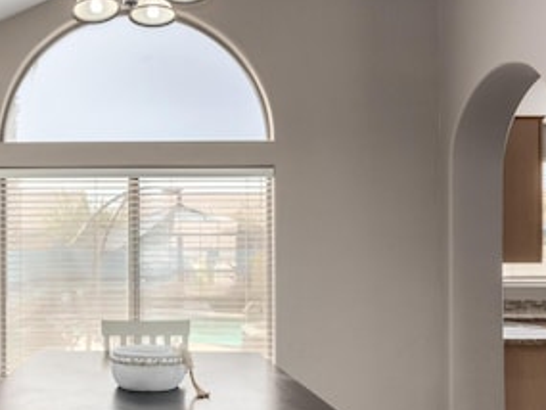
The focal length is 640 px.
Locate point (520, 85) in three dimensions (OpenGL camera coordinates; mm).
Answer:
(1218, 594, -3687)

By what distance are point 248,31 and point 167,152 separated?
0.86 metres

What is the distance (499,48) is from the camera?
348 centimetres

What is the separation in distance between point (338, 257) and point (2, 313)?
2.05m

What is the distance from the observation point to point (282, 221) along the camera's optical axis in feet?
12.8

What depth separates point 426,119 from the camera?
4072 millimetres

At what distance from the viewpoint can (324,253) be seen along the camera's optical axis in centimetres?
392

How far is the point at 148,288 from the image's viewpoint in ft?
12.5

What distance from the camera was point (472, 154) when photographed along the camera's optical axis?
154 inches

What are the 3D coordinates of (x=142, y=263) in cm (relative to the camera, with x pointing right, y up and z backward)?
(-79, -35, -381)

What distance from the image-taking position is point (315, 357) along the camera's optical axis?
3.86 meters

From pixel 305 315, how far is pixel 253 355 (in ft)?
3.40

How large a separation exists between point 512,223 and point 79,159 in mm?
3002

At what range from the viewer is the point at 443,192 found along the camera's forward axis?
3.99 meters

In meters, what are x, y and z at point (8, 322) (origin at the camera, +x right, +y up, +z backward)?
(-1.60, -0.71, -3.65)

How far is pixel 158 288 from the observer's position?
382 cm

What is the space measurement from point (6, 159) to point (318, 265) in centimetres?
197

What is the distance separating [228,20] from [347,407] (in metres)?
2.40
